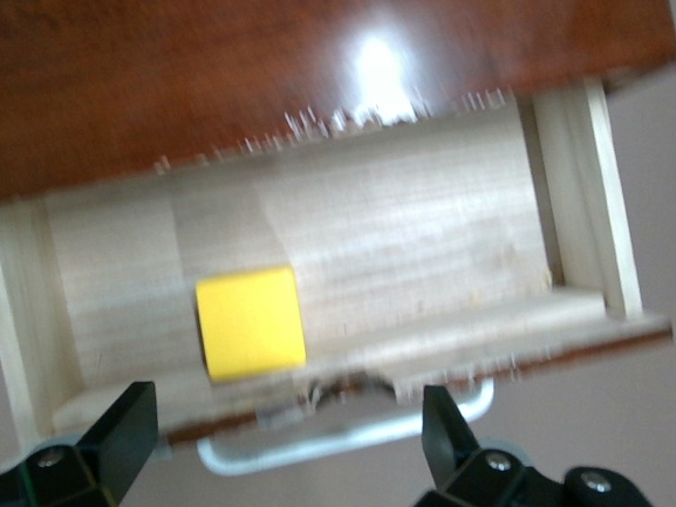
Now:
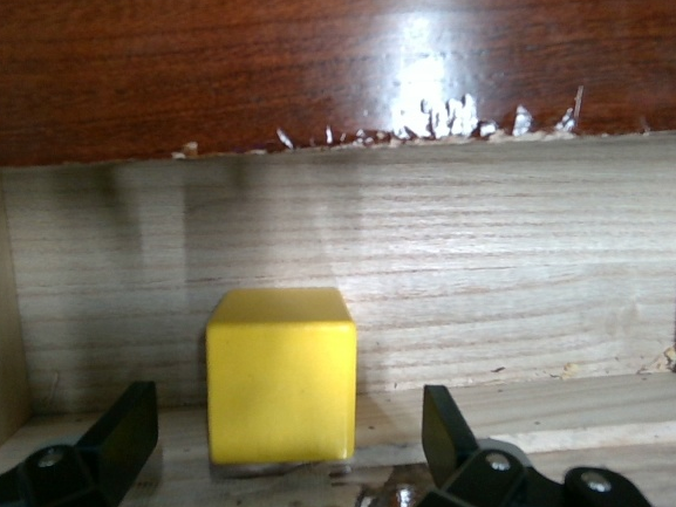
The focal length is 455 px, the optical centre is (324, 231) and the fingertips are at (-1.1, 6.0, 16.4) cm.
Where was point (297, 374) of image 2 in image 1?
[258, 311]
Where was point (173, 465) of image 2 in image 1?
[186, 393]
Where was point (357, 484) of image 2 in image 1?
[311, 378]
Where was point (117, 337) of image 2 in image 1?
[139, 319]
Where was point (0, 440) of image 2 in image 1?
[64, 401]
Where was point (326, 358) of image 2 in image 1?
[276, 298]
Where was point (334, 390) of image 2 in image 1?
[285, 317]
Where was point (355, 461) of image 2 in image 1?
[311, 370]
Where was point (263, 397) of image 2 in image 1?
[238, 330]
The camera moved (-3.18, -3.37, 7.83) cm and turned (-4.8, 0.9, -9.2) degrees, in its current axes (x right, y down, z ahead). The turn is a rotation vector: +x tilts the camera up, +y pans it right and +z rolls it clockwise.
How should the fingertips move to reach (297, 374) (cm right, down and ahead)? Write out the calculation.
Match in image 1: (258, 311)
Lens distortion: small
With the camera's turn undone = (258, 311) rotated by (4.8, -0.9, 9.2) degrees = (243, 260)
Disparity in y = 260 - 374 = -114 px
Pixels from centre = 260 - 231 = 29 px
Depth = (focal length * move down - pixels from centre * move ahead) / disparity = (455 * (-3.37) - 29 * 7.83) / (-114) = (-1533.35 - 227.07) / (-114) = -1760.42 / (-114) = 15.4 cm
Right of the camera = (x - centre x) * depth / focal length = (297 - 324) * 15.4 / 455 = -0.9 cm
Down from the camera = (y - centre y) * depth / focal length = (374 - 231) * 15.4 / 455 = 4.8 cm
From the fingertips = (right, down, depth) - fingertips = (-0.9, 4.8, 15.4) - (-1.1, 6.0, 16.4) = (0.2, -1.2, -1.0) cm
If I closed now, would that point be between the fingertips? maybe
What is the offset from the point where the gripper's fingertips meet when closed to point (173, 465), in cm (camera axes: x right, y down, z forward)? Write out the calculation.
Match in image 1: (186, 393)
Lens distortion: small
With the camera's turn undone = (186, 393) rotated by (4.8, -0.9, 9.2) degrees = (161, 328)
Disparity in y = 328 - 465 = -137 px
Pixels from centre = 328 - 231 = 97 px
Depth = (focal length * move down - pixels from centre * move ahead) / disparity = (455 * (-3.37) - 97 * 7.83) / (-137) = (-1533.35 - 759.51) / (-137) = -2292.86 / (-137) = 16.7 cm
Right of the camera = (x - centre x) * depth / focal length = (173 - 324) * 16.7 / 455 = -5.5 cm
Down from the camera = (y - centre y) * depth / focal length = (465 - 231) * 16.7 / 455 = 8.6 cm
From the fingertips = (right, down, depth) - fingertips = (-5.5, 8.6, 16.7) - (-1.1, 6.0, 16.4) = (-4.4, 2.6, 0.3) cm
If I closed now, would that point be between the fingertips? no
